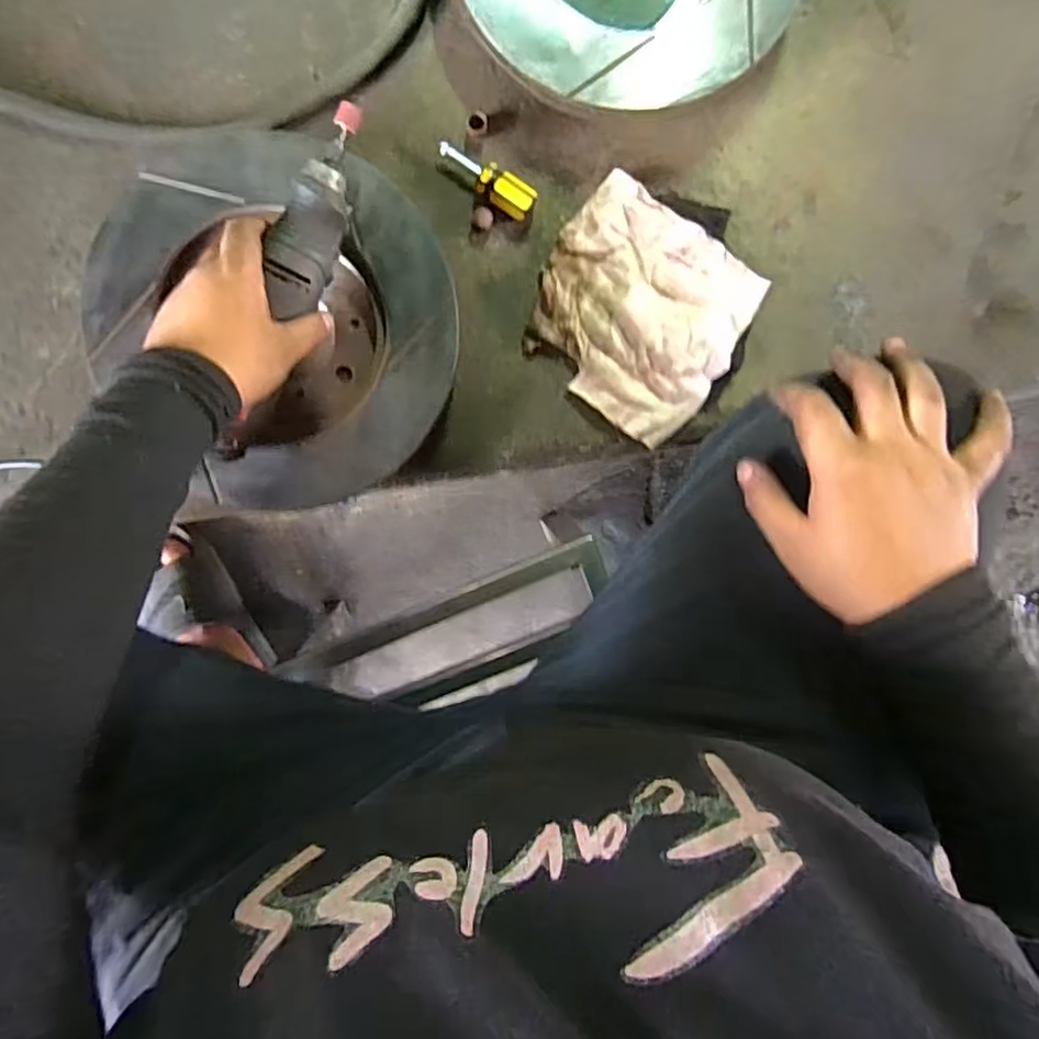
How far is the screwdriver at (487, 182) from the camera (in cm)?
50.1
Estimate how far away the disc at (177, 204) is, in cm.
49.0
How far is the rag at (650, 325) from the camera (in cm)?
52.0
